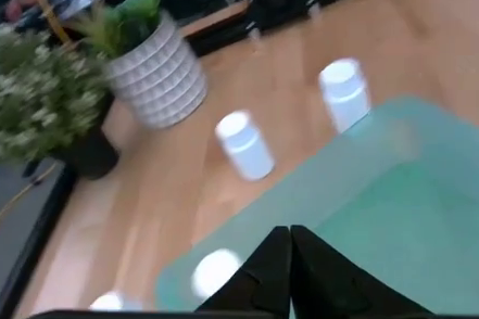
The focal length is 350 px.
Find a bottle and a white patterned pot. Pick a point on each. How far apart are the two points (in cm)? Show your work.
Bottle: pixel (341, 80), depth ≈ 32.3 cm
White patterned pot: pixel (155, 76), depth ≈ 47.5 cm
Gap in the image plane ≈ 21.7 cm
Depth gap = 47.5 - 32.3 = 15.2 cm
Total distance = sqrt(gap in the image plane^2 + depth gap^2) = sqrt(21.7^2 + 15.2^2) = 26.5 cm
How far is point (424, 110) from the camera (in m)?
0.270
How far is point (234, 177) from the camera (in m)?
0.405
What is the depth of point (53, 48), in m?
0.421
